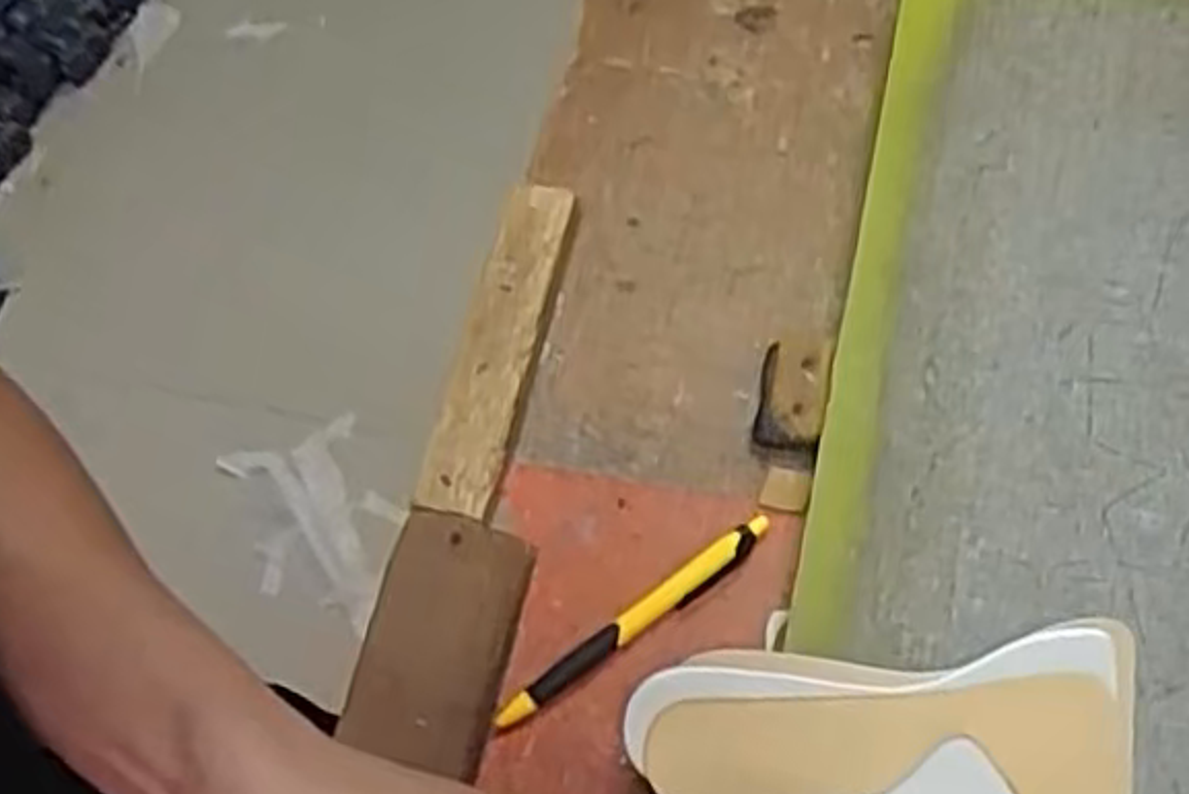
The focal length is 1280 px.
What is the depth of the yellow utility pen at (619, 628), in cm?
51.9
